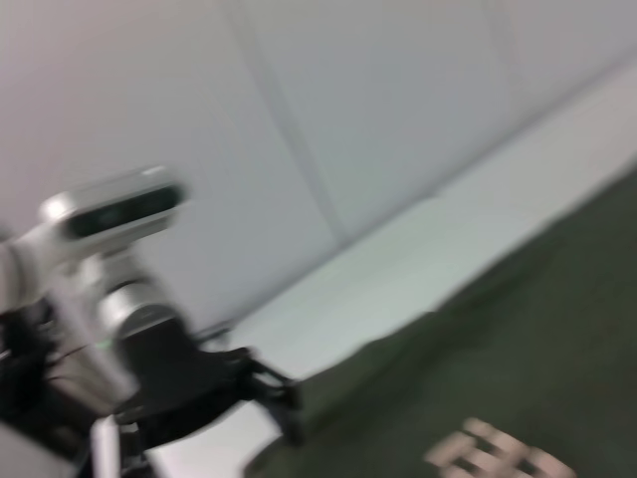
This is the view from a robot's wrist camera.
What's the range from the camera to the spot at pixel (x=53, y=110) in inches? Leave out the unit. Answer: 30.4
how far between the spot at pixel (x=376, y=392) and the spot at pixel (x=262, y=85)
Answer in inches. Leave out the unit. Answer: 19.1
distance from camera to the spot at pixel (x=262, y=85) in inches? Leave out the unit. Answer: 33.8
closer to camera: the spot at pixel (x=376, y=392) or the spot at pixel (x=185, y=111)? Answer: spot at pixel (x=376, y=392)
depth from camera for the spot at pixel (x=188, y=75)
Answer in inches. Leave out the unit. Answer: 32.3
